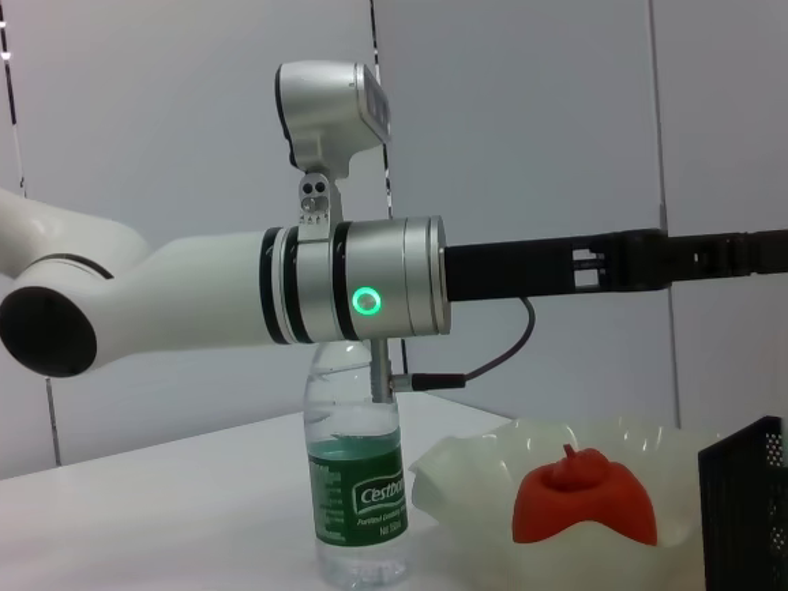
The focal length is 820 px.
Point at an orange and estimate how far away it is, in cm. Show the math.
Pixel: (584, 496)
Opposite edges: (519, 493), (648, 495)
Apparent size = sqrt((648 - 519)**2 + (495 - 493)**2) = 129 px
True size ~ 7.6 cm
Depth = focal length * true size / apparent size = 820 * 7.6 / 129 = 48.3 cm
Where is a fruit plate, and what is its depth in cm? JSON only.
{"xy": [487, 462], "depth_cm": 60.6}
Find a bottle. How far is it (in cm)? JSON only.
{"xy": [360, 482], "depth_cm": 50.5}
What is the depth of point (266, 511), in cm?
67.0
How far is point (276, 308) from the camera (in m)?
0.423
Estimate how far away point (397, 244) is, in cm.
41.4
